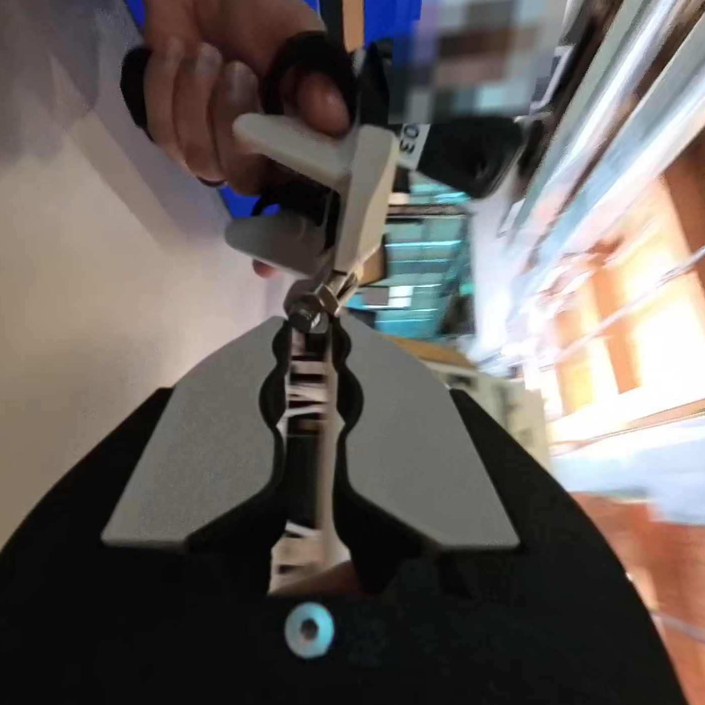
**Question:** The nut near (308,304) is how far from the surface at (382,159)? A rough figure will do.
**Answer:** The distance is about 6 centimetres.

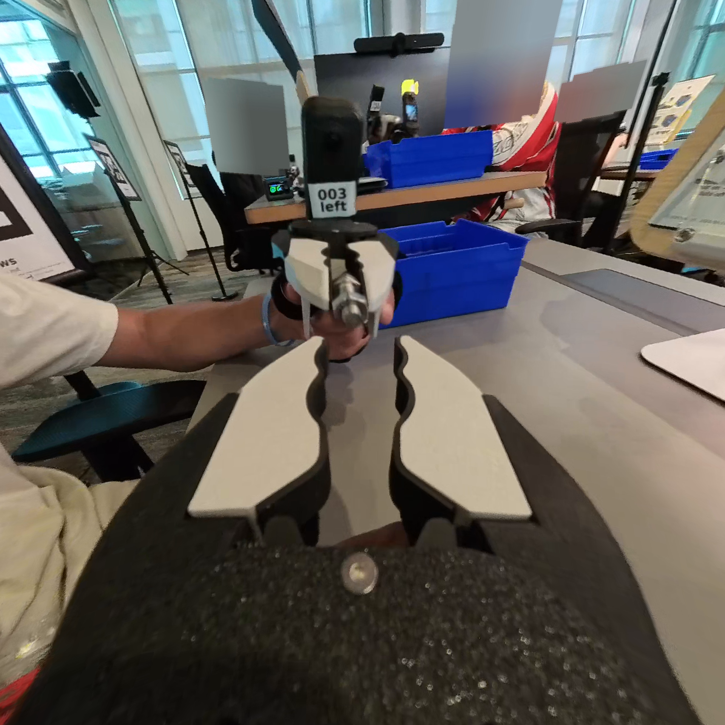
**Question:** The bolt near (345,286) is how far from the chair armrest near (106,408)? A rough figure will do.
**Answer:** The distance is about 45 centimetres.

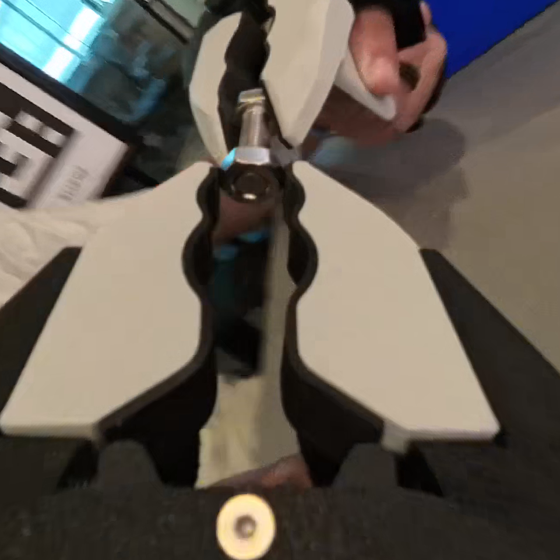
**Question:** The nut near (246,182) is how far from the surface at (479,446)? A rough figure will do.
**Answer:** The distance is about 9 centimetres.

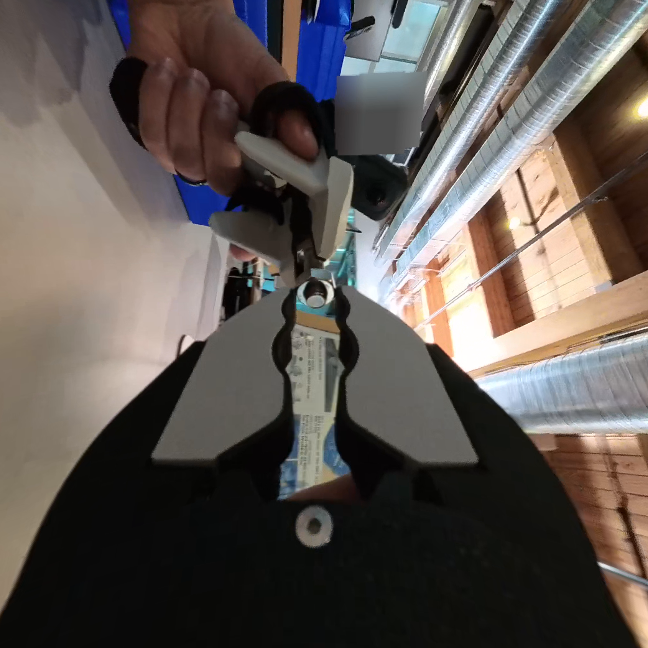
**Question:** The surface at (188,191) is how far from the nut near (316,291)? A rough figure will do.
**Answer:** The distance is about 36 centimetres.

